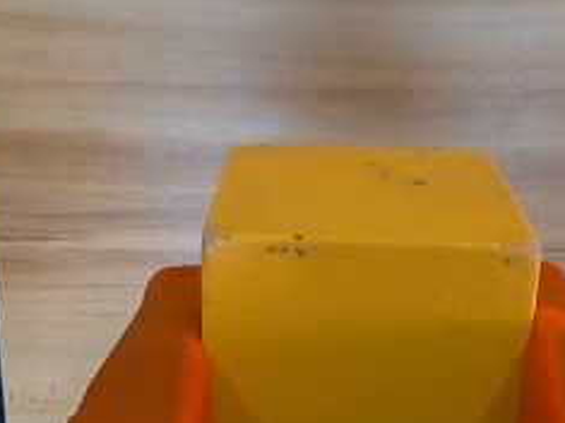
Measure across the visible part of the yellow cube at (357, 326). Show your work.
Real size ≈ 4.0 cm
Endpoints: (203, 323), (528, 331)
Size in the image = √((528 − 203)² + (331 − 323)²) = 325 px
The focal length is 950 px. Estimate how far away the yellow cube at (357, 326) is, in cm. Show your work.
Distance from the camera = focal length × real size ÷ size in the image = 950 × 4.0 ÷ 325 = 11.7 cm
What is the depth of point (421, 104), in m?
0.244
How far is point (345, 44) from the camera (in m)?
0.240
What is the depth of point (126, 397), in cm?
10.9
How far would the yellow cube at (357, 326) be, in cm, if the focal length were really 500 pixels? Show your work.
Distance from the camera = focal length × real size ÷ size in the image = 500 × 4.0 ÷ 325 = 6.2 cm
